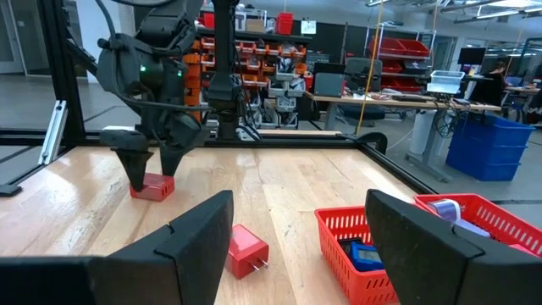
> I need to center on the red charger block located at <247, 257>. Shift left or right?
Left
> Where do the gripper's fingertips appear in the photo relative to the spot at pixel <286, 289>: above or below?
Above
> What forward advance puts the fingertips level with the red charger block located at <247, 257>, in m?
0.150 metres
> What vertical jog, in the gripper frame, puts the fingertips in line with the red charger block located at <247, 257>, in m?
Down 0.162 metres
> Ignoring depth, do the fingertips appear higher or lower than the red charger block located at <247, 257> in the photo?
Higher
